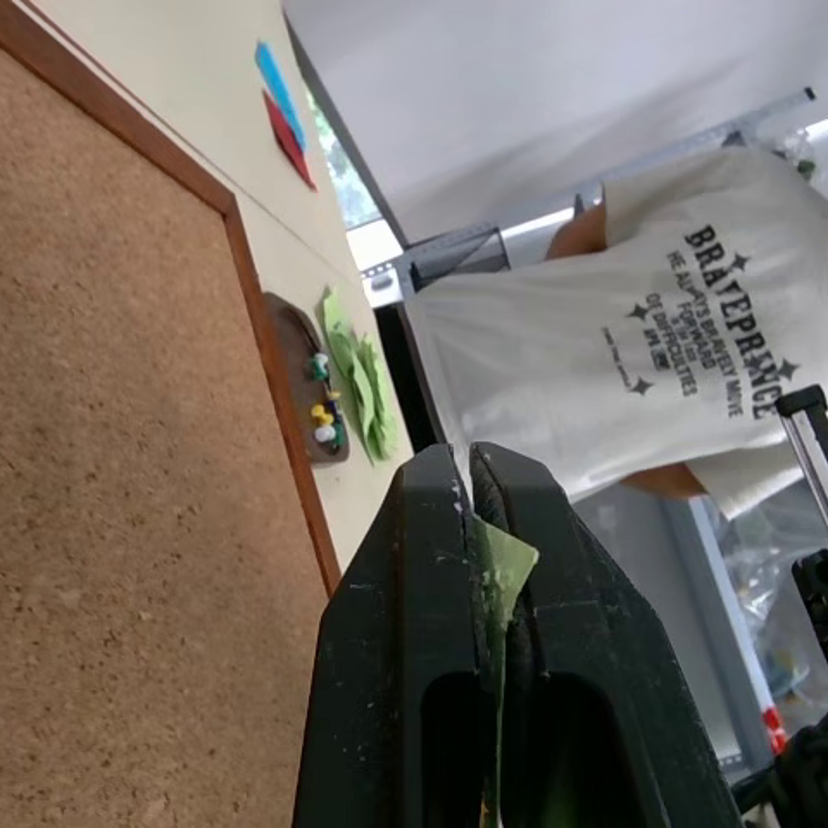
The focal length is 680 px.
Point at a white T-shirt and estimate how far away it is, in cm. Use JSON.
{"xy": [642, 354], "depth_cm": 87.8}
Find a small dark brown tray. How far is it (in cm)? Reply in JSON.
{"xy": [297, 337], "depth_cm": 37.2}
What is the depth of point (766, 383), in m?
0.88
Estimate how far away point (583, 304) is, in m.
0.90
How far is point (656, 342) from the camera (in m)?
0.88
